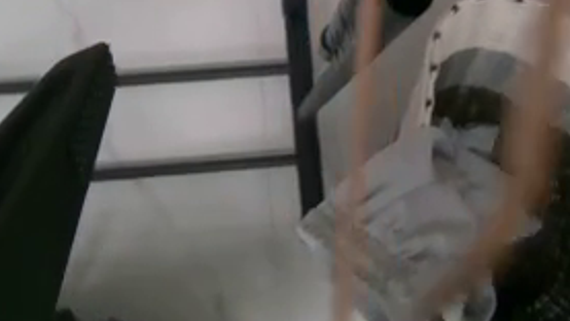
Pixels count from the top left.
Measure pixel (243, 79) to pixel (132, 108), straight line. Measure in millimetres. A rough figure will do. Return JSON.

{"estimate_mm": 181}

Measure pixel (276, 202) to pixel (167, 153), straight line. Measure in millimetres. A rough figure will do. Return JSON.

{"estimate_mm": 189}

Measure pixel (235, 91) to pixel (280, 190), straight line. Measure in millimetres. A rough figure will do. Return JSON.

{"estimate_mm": 173}

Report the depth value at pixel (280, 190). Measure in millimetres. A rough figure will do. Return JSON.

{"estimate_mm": 1068}

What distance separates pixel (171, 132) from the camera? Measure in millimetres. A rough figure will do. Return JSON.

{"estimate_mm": 1057}

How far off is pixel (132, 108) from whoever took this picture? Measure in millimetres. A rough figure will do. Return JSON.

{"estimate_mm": 1054}

